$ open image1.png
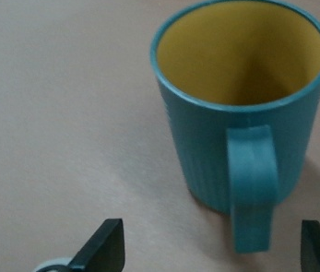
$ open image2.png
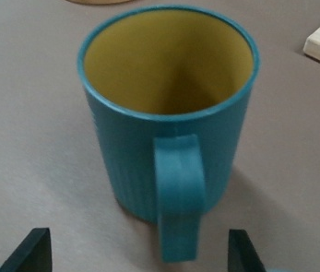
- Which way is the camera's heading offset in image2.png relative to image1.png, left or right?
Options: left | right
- right
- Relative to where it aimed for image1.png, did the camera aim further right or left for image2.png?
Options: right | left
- right
